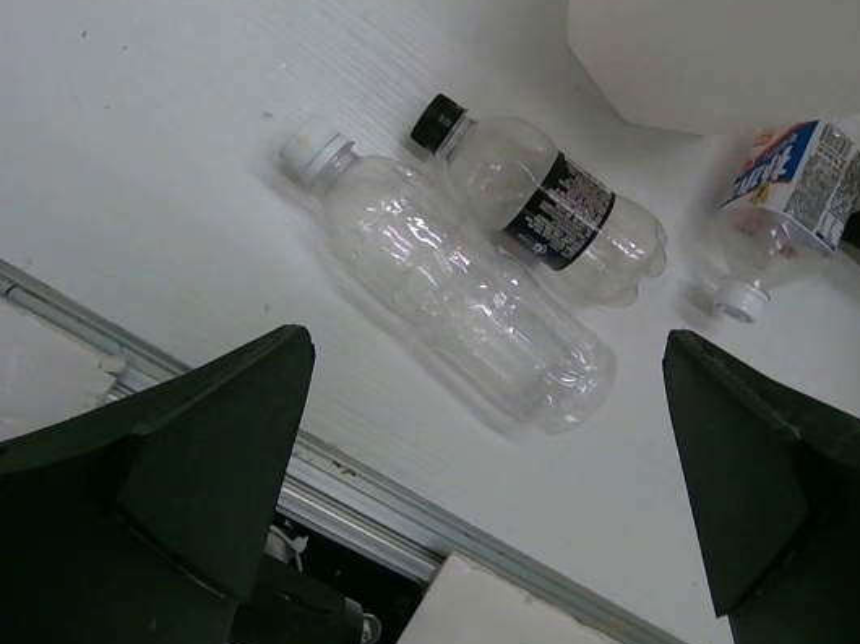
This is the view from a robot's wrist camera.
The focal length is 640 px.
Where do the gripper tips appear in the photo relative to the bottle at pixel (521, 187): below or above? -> Below.
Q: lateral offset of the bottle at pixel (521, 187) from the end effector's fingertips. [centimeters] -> Right 1 cm.
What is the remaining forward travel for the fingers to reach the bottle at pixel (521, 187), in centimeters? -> 16 cm.
